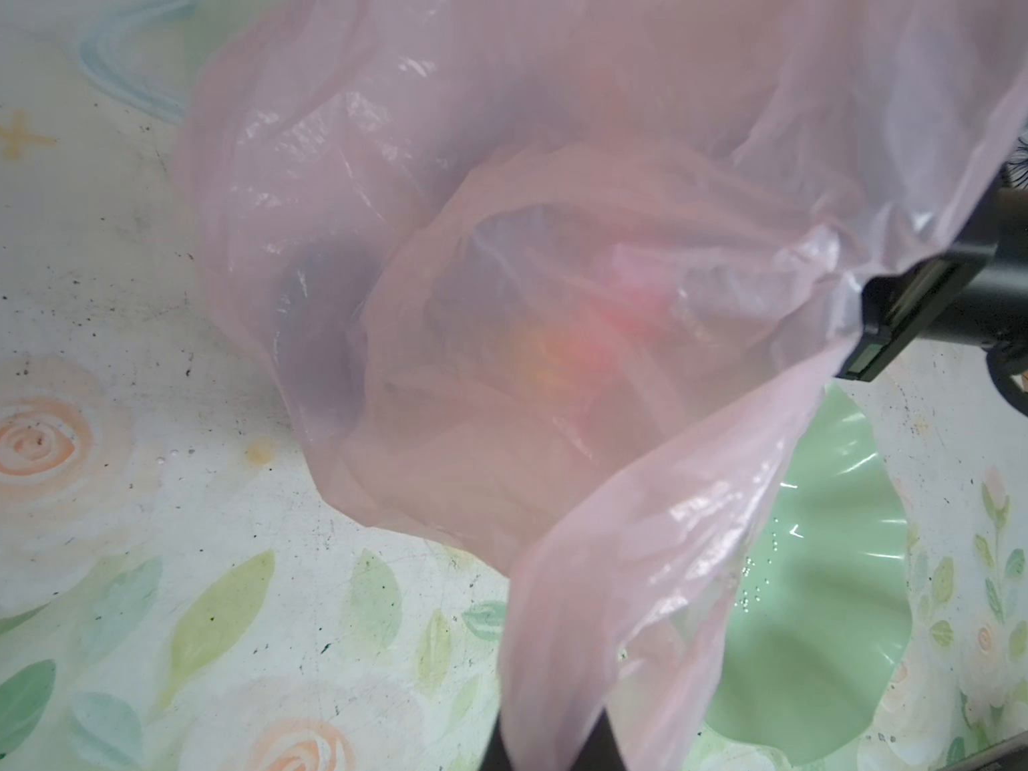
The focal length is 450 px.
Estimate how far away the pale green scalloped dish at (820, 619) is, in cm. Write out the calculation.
True span ≈ 19.9 cm
Edges: (767, 745), (883, 464)
Span in pixels = sqrt((883 - 767)^2 + (745 - 464)^2) = 304 px
Distance = focal length * true span / span in pixels = 450 * 19.9 / 304 = 29.5 cm
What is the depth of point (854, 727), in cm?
26.8
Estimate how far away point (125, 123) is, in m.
0.226
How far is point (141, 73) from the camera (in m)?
0.233
